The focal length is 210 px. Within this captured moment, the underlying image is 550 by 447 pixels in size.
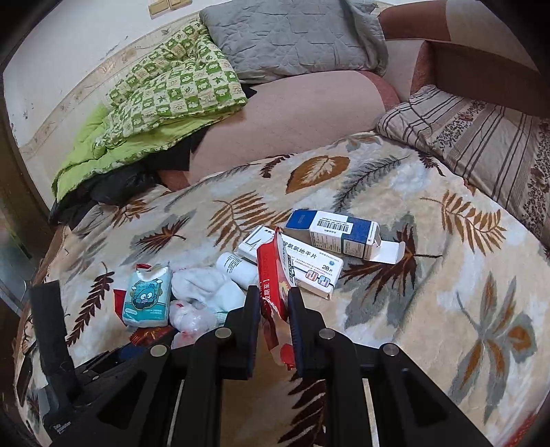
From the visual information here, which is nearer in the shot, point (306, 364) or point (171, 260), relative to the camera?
point (306, 364)

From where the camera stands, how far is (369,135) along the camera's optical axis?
49.5 cm

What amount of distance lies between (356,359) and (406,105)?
670 mm

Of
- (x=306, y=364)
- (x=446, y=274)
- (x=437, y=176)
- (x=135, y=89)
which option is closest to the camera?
(x=306, y=364)

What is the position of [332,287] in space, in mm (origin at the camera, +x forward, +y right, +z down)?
(206, 62, 50)

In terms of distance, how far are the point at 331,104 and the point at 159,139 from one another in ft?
1.560

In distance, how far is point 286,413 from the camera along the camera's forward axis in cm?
13.0

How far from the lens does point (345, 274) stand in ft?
0.746

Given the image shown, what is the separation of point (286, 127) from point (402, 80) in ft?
1.525

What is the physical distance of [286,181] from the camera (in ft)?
1.305

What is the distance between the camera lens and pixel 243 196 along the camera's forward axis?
15.33 inches

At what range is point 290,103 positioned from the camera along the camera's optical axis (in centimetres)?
48.1

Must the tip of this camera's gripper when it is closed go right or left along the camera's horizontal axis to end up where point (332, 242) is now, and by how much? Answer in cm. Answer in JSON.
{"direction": "right", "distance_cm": 6.9}

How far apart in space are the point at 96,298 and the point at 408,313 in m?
0.457

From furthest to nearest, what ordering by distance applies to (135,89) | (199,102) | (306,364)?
(135,89), (199,102), (306,364)

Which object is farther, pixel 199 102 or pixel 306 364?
pixel 199 102

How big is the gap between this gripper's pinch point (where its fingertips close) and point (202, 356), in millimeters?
72

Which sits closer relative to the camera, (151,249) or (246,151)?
(151,249)

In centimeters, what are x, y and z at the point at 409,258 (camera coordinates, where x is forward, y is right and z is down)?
(21.3, 16.6, 2.4)

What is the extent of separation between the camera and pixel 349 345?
0.219 feet

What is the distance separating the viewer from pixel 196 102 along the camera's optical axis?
0.426m

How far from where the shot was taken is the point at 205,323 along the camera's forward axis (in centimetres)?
18.0

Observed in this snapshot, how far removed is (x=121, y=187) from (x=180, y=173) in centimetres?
17.5

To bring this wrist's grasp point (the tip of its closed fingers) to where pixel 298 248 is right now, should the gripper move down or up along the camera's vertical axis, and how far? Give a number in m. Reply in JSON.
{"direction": "up", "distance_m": 0.025}

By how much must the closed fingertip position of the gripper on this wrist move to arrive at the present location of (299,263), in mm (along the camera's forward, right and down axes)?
(95, 29, -9)

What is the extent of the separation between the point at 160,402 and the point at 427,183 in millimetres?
412

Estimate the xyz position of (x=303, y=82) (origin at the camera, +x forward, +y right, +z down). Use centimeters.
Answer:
(49.1, 9.5, -45.4)
